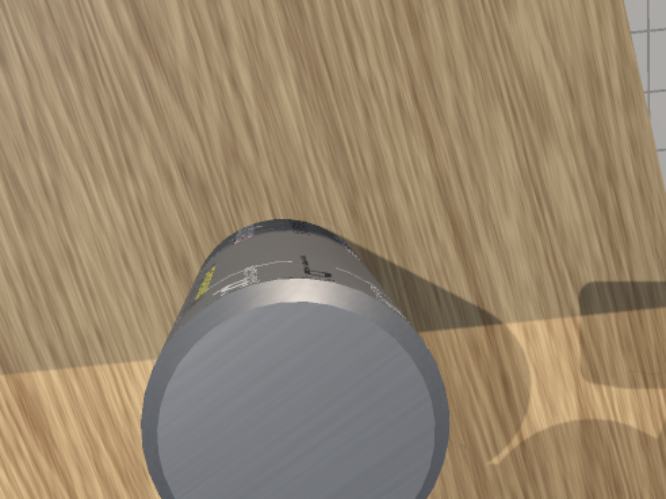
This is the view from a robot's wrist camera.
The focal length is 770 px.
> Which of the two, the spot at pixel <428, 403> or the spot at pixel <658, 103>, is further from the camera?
the spot at pixel <658, 103>
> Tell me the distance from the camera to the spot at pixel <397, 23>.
approx. 267 mm
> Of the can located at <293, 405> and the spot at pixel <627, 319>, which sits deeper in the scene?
the spot at pixel <627, 319>
